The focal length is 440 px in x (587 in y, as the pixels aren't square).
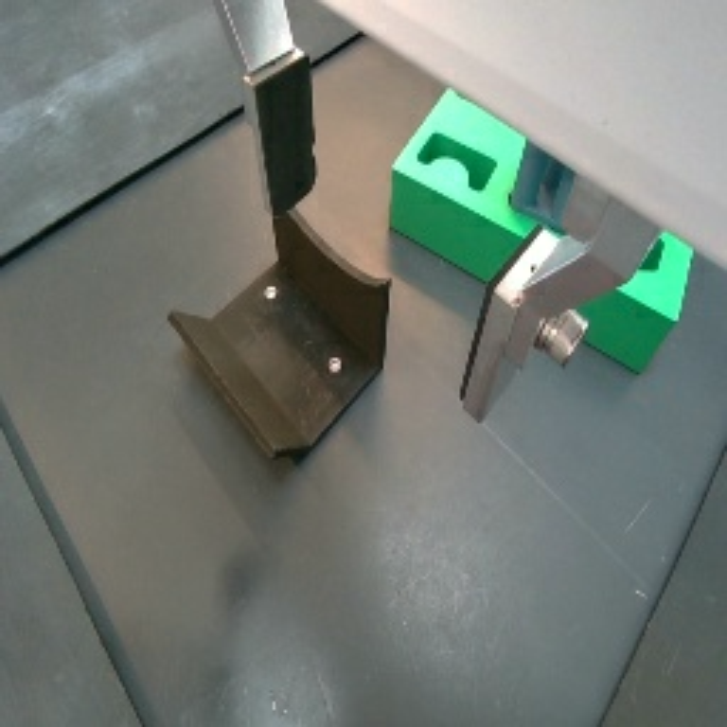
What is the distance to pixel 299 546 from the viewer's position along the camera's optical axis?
0.936 ft

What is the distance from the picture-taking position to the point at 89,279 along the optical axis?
38.4 cm

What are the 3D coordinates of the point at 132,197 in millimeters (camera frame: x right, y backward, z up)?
(-218, -430, 122)

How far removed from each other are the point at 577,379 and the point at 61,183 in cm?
47.0

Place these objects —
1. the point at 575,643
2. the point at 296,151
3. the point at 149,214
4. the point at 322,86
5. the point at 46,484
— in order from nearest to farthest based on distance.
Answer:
the point at 296,151 < the point at 575,643 < the point at 46,484 < the point at 149,214 < the point at 322,86

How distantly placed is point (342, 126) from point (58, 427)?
345mm

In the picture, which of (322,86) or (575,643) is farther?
(322,86)

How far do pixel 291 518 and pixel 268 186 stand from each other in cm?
18.8

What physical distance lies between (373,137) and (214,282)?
0.211 m

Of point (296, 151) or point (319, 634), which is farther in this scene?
point (319, 634)

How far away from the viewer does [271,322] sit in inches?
13.93

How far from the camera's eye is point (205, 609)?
0.268 metres

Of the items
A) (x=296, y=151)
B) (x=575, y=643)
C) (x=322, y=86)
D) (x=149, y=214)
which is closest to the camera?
(x=296, y=151)

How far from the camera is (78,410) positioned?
327 mm

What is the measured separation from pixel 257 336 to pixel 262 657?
0.173 metres

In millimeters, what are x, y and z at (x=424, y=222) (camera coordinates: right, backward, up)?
(61, -387, 92)

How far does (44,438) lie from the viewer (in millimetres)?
317

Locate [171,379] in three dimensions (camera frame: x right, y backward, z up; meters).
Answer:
(-0.141, -0.340, -0.009)

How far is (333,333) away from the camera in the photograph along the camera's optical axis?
349 mm

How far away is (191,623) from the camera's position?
265 mm

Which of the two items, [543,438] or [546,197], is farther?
[546,197]

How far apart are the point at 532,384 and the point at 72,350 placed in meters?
0.363

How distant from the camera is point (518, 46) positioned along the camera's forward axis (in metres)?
0.070
